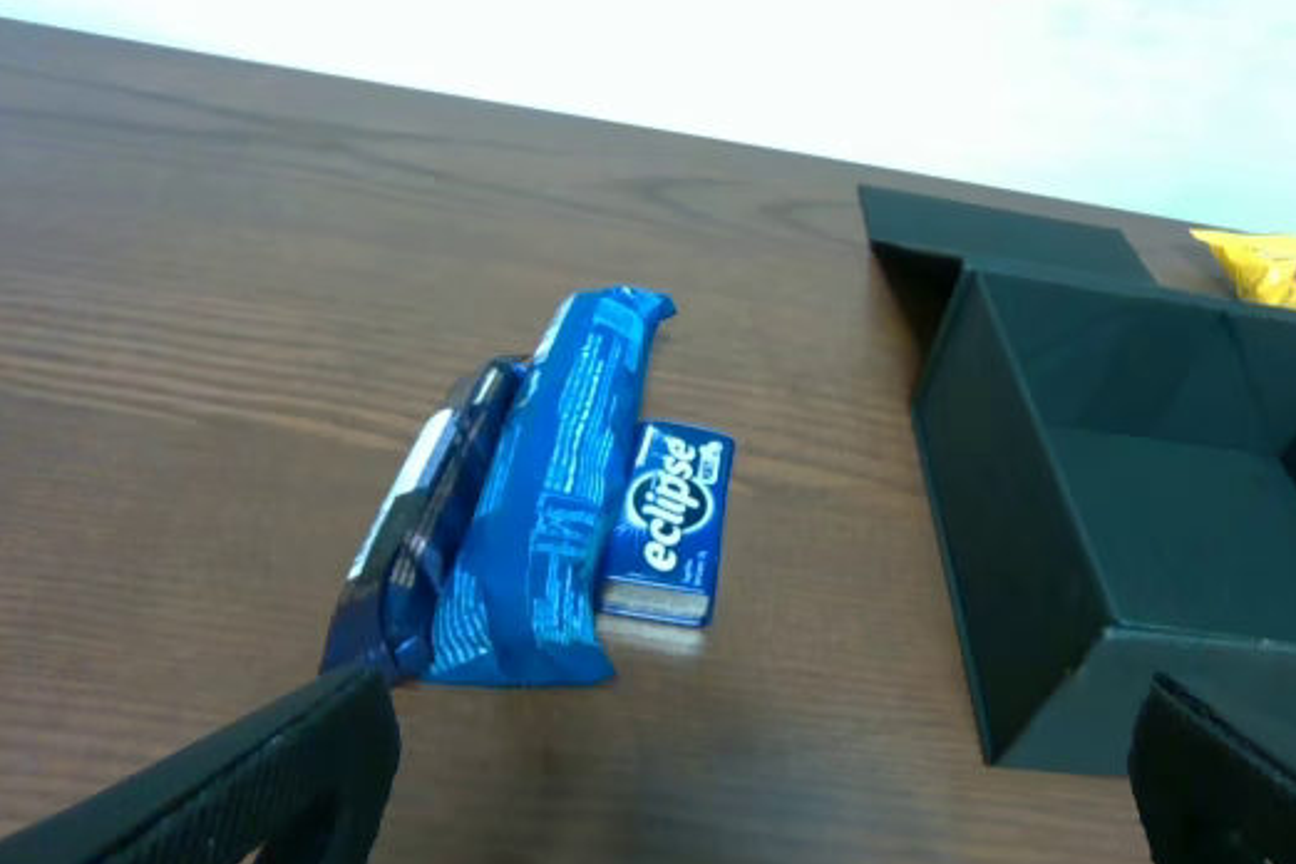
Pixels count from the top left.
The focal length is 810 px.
Q1. In terms of depth, which comes first from the camera: the long blue wrapper seen at (512, 626) or the blue packet seen at (661, 554)?
A1. the long blue wrapper

Q2. open gripper how much for the blue packet seen at (661, 554) (cm)?
A2. 3.5 centimetres

Q3. How far does the long blue wrapper seen at (512, 626) sit from the blue packet seen at (661, 554) (cm)?
A3. 5.6 centimetres

